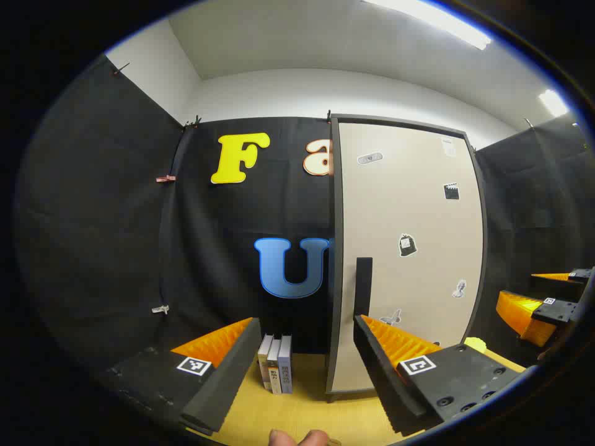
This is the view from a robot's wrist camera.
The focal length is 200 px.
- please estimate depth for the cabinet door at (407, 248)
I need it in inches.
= 13.4
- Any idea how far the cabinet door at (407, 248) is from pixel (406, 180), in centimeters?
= 15.8
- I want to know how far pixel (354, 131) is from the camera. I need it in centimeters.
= 39.1
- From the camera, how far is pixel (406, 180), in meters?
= 0.356
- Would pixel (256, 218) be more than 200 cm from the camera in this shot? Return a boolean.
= false
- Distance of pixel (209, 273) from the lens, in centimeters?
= 79.9
